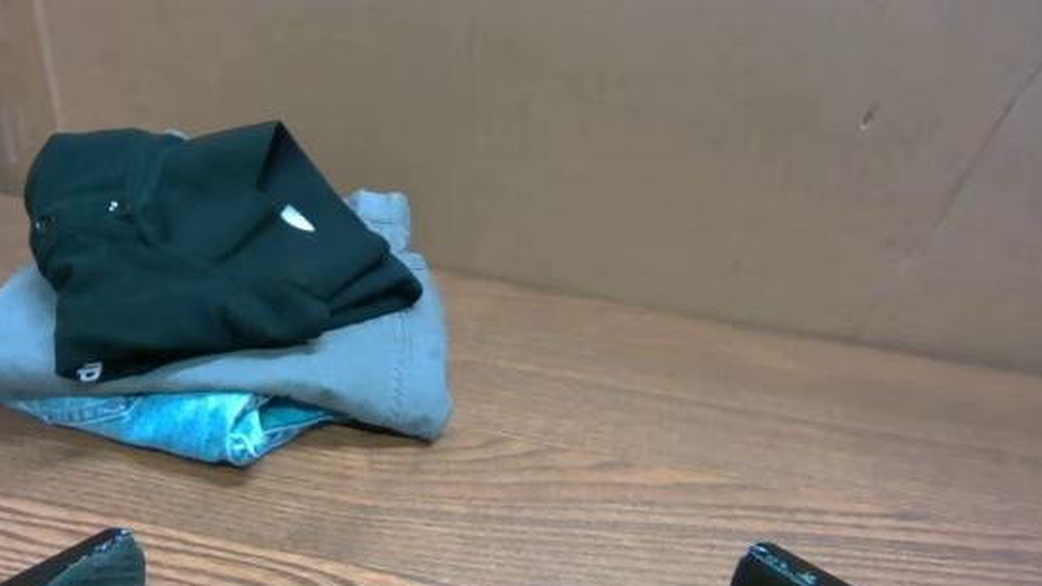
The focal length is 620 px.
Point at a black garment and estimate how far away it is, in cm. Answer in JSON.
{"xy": [192, 276], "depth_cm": 33.6}
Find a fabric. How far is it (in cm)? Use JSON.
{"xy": [217, 408], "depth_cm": 32.3}
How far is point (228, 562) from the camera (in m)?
0.291
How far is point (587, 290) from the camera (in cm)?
61.5
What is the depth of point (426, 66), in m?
0.517
